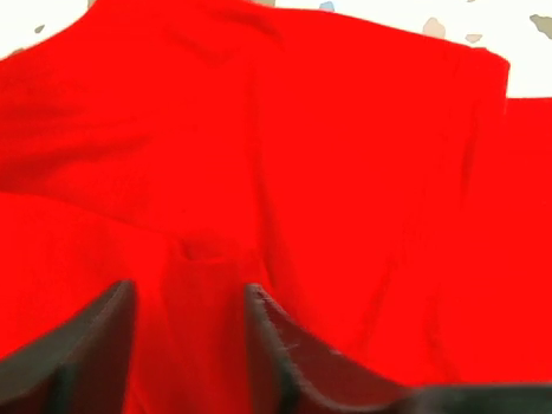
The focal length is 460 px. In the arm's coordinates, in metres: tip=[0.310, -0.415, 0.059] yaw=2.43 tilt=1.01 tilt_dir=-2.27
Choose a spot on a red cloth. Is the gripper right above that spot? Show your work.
Red cloth: at (203, 141)
Where the gripper would land: (192, 291)
Offset right in the image ≈ 0.003 m
Offset up in the image ≈ 0.064 m
Image right, in the arm's axes = (cos(yaw), sin(yaw)) = (cos(2.43), sin(2.43)) = (-0.757, 0.653)
Image up, in the arm's axes = (-sin(yaw), cos(yaw)) = (-0.653, -0.757)
Move = offset right × image right + offset up × image up = 0.003 × (-0.757, 0.653) + 0.064 × (-0.653, -0.757) = (-0.044, -0.046) m
New position = tip + move = (0.310, -0.415) + (-0.044, -0.046) = (0.266, -0.461) m
Length of the move = √((-0.044)² + (-0.046)²) = 0.064 m
Lined up (within 0.02 m)? 0.064 ≥ 0.02, so no
